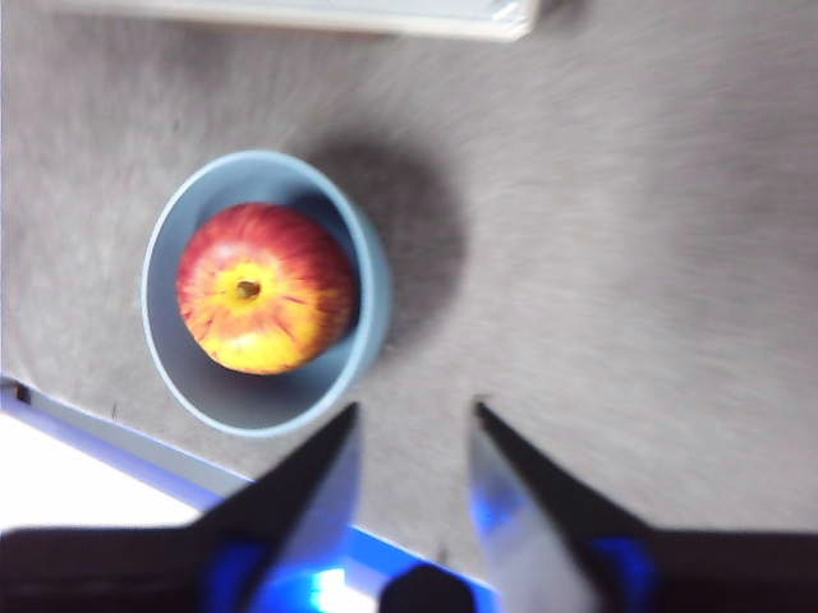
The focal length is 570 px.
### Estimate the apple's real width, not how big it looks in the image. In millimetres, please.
roughly 73 millimetres

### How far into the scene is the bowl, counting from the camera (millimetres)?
Looks like 266 millimetres.

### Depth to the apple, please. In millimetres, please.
Depth: 236 millimetres.

